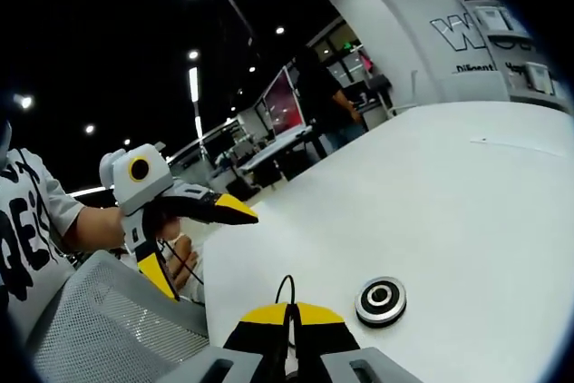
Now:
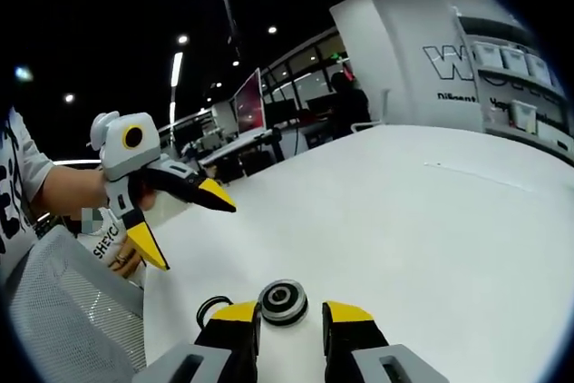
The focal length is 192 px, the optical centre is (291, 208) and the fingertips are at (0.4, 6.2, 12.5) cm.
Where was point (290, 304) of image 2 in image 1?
[391, 305]
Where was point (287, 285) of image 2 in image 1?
[388, 284]
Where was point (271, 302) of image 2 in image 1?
[371, 303]
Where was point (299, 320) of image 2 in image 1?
[398, 319]
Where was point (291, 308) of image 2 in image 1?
[392, 308]
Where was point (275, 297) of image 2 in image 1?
[374, 297]
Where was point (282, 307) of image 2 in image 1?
[382, 308]
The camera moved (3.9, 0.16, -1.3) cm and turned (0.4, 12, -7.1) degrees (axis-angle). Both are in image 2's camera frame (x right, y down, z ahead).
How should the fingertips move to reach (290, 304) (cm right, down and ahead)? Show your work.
Match in image 1: (391, 305)
Lens distortion: too large to triangulate
Depth ≈ 13.8 cm
Right of the camera ≈ -0.1 cm
Down from the camera ≈ 7.6 cm
Offset = (right, down, depth) - fingertips = (-0.1, 7.6, 13.8) - (0.4, 6.2, 12.5) = (-0.5, 1.4, 1.3) cm
Between the fingers? maybe
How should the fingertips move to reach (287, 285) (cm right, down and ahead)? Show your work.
Match in image 1: (388, 284)
Lens distortion: too large to triangulate
Depth ≈ 15.5 cm
Right of the camera ≈ -0.3 cm
Down from the camera ≈ 6.6 cm
Offset = (right, down, depth) - fingertips = (-0.3, 6.6, 15.5) - (0.4, 6.2, 12.5) = (-0.7, 0.4, 3.0) cm
Between the fingers? no
